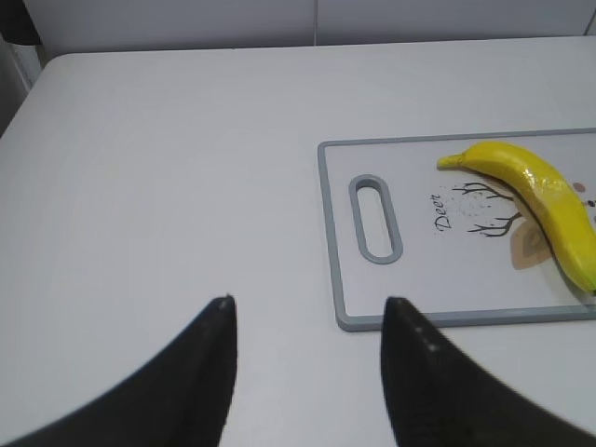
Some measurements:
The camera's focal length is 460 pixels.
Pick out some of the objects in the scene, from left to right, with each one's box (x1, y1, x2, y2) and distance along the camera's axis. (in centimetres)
white cutting board: [319, 130, 596, 331], 41.7 cm
yellow banana: [438, 142, 596, 292], 40.6 cm

